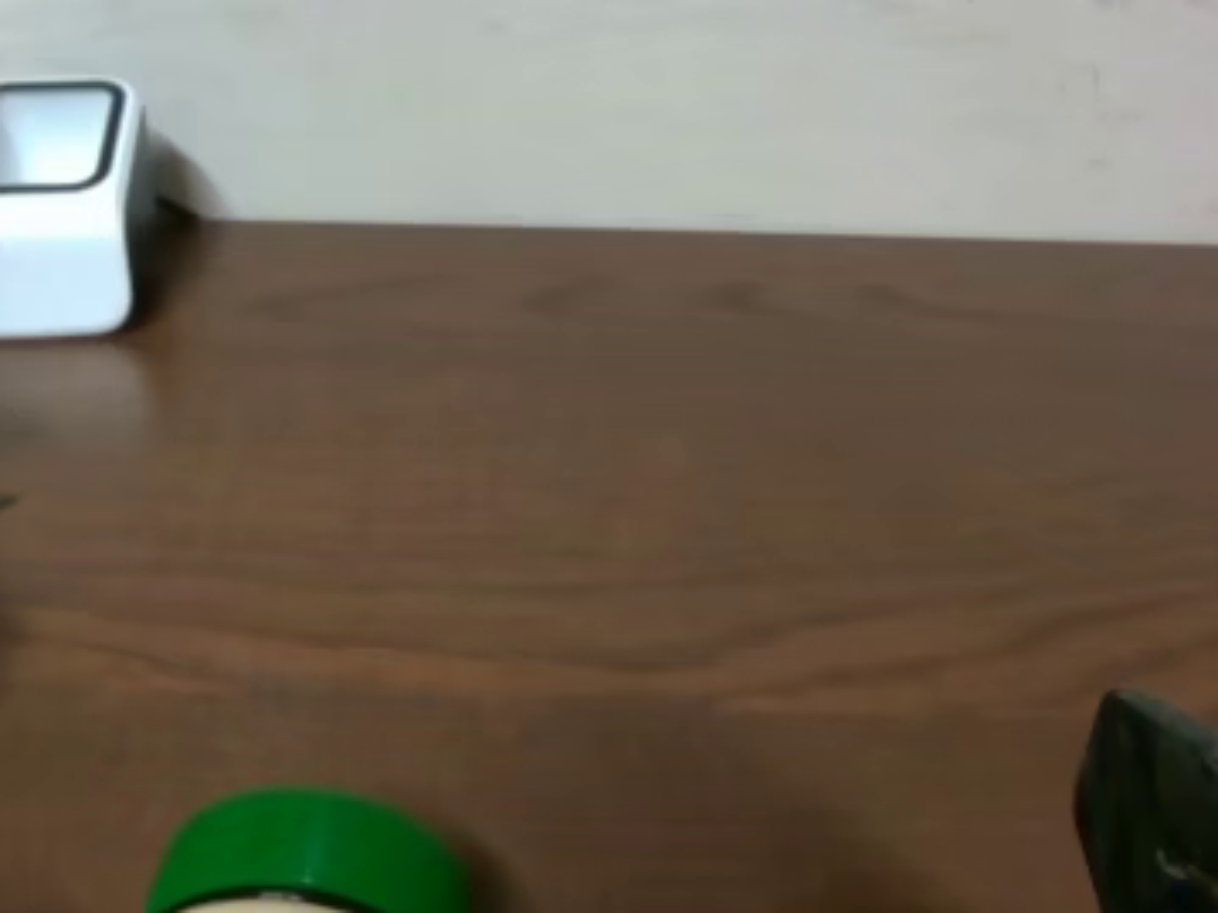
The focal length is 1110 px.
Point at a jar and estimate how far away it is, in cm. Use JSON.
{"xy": [307, 911], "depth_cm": 19.3}
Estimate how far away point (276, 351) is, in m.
0.50
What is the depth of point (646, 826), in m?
0.28
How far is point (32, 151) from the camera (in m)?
0.51
